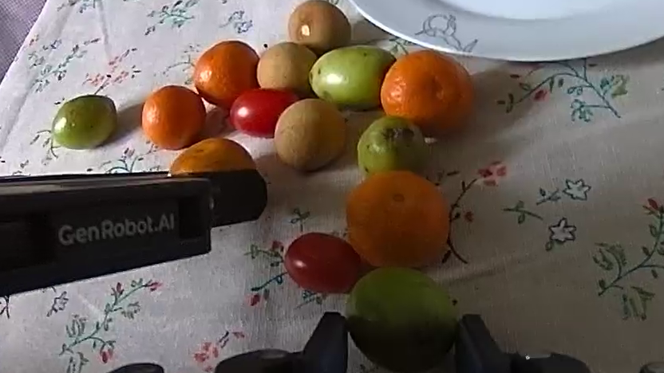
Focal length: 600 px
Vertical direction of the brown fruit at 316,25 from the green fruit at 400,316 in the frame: up
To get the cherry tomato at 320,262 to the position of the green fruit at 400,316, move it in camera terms 0.025 metres right, 0.006 metres down and 0.052 metres back.
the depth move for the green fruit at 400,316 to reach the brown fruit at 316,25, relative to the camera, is farther
